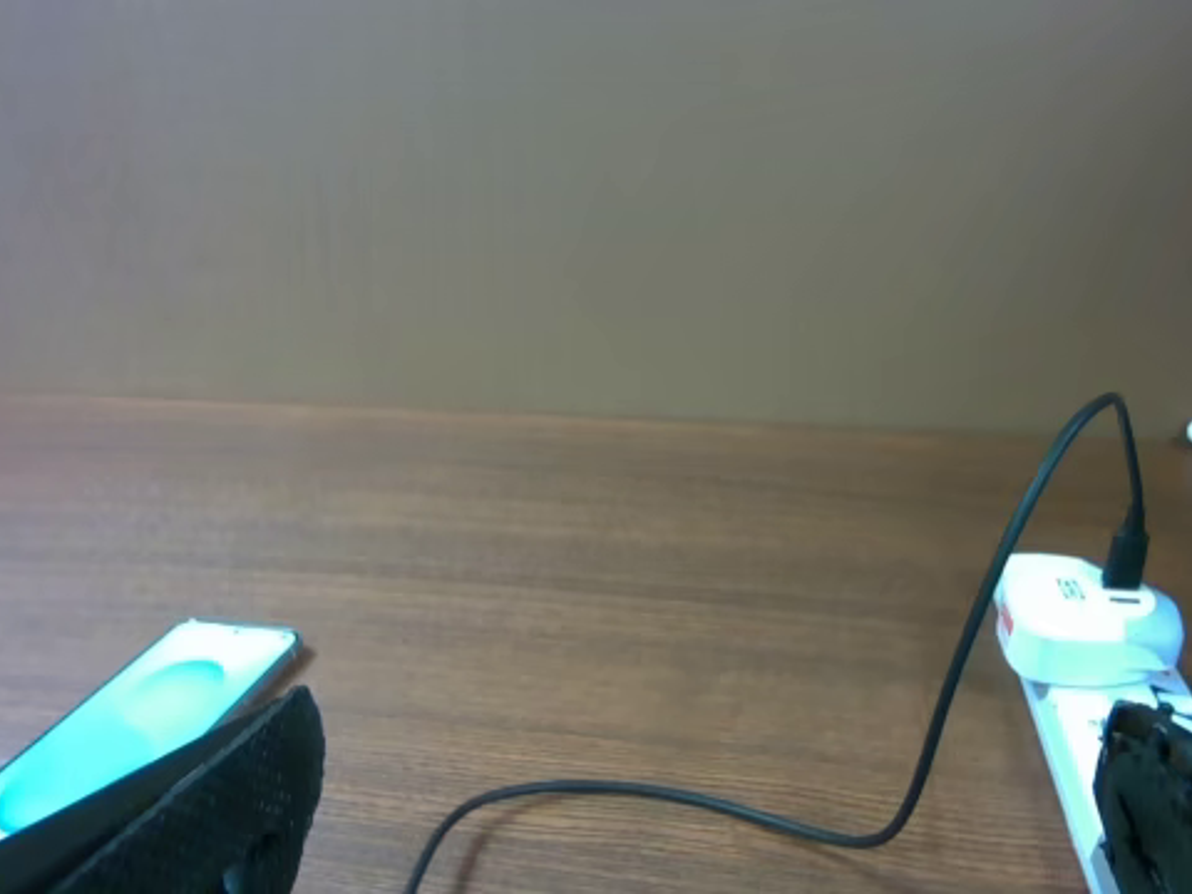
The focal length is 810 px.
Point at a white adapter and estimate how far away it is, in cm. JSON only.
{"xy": [1093, 636], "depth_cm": 32.5}
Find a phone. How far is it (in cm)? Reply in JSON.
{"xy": [209, 666], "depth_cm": 36.6}
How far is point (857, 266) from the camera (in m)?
0.587
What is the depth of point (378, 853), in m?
0.290
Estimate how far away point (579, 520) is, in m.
0.503
